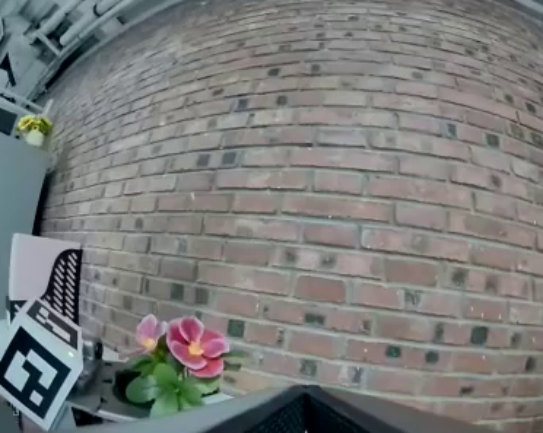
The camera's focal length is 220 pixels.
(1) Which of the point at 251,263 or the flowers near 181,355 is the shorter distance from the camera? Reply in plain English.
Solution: For the point at 251,263 versus the flowers near 181,355, closer to the camera is the flowers near 181,355.
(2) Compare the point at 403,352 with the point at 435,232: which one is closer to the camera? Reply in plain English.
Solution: Measured from the camera, the closer of the point at 403,352 and the point at 435,232 is the point at 403,352.
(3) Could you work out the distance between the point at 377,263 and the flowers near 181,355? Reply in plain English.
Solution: The direct distance between the point at 377,263 and the flowers near 181,355 works out to 0.384 m.
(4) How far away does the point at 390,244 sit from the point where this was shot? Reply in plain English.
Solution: The estimated depth of the point at 390,244 from the camera is 0.408 m.
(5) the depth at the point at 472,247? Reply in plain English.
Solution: The estimated depth of the point at 472,247 from the camera is 0.352 m.
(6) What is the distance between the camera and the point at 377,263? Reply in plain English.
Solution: The point at 377,263 is at a depth of 0.405 m.
